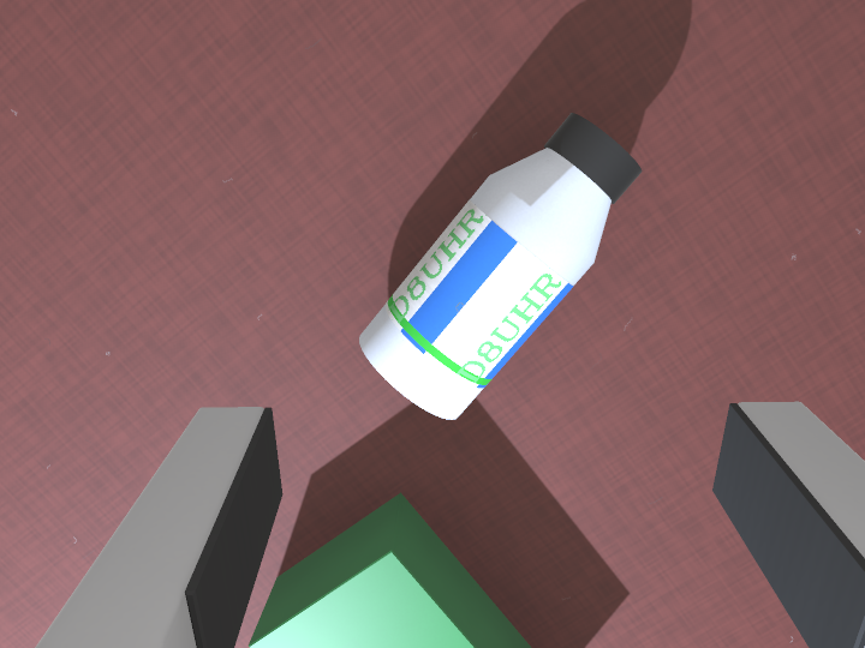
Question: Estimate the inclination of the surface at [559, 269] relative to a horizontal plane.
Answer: 31°

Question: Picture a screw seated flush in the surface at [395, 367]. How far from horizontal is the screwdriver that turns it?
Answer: 68°

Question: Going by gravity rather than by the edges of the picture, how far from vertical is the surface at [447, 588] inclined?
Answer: 0°

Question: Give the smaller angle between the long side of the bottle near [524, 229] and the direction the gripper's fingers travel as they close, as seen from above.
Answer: 51°

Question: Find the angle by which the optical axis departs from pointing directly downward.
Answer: 14°

